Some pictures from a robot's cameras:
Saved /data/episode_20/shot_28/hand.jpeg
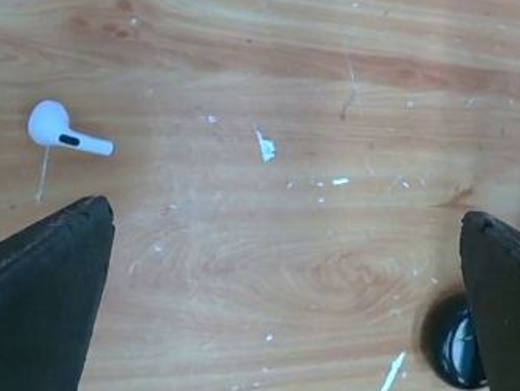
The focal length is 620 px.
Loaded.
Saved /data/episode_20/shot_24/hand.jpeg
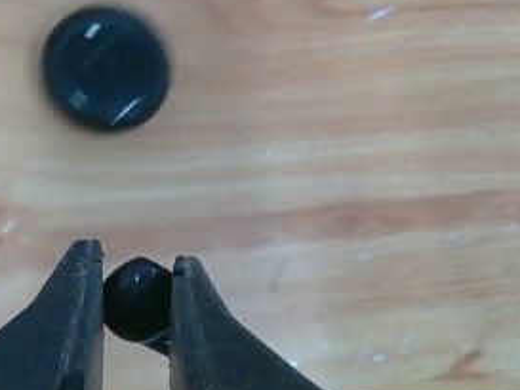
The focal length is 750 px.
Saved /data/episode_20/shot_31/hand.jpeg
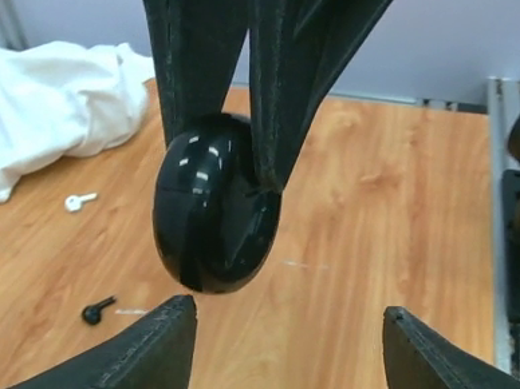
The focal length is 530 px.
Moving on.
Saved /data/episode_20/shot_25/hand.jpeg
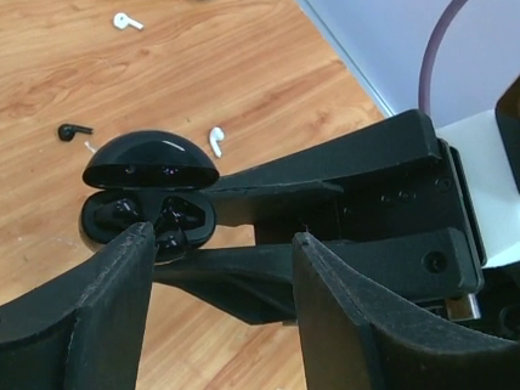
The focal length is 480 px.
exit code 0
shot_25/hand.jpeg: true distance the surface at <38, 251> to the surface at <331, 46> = 47.0 centimeters
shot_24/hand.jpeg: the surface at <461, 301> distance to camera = 31.9 centimeters
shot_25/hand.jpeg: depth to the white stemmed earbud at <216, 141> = 49.7 centimeters
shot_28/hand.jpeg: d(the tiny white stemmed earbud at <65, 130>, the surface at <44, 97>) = 1.8 centimeters
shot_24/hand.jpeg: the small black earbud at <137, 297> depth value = 14.3 centimeters
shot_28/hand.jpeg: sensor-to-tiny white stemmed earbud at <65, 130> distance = 22.9 centimeters
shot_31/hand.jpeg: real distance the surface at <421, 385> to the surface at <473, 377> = 1.3 centimeters
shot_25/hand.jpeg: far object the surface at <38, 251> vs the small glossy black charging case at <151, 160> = the surface at <38, 251>
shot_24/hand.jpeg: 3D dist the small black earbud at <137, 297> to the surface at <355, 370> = 17.6 centimeters
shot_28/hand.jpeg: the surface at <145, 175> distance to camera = 25.5 centimeters
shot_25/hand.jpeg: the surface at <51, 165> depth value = 40.3 centimeters
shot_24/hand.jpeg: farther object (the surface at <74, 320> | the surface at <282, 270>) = the surface at <282, 270>
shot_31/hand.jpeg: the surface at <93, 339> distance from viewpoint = 41.8 centimeters
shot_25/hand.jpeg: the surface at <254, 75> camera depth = 56.5 centimeters
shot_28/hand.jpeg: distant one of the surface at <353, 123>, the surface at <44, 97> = the surface at <353, 123>
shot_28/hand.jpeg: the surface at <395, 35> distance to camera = 29.6 centimeters
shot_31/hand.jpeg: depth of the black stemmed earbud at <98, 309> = 43.5 centimeters
